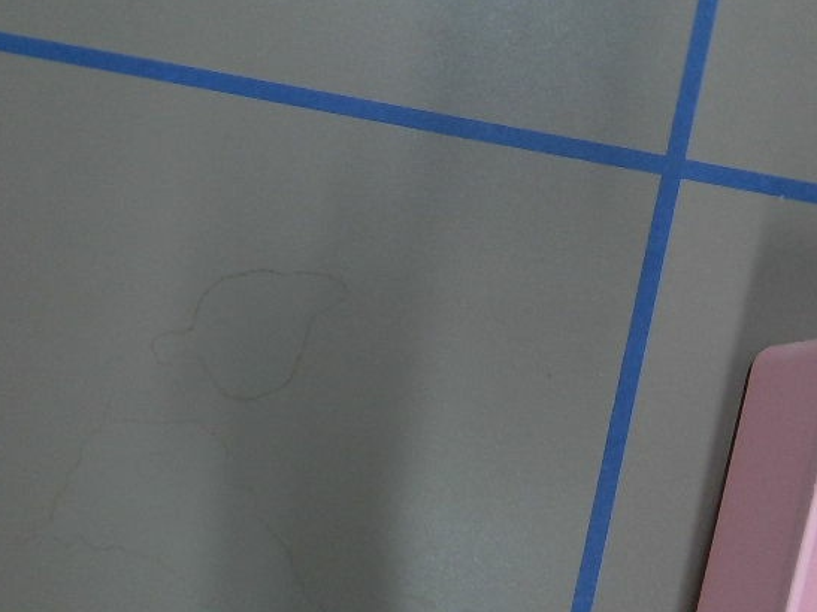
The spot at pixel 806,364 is 6cm above the table.
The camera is 36cm above the table.
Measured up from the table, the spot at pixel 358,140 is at 0cm.
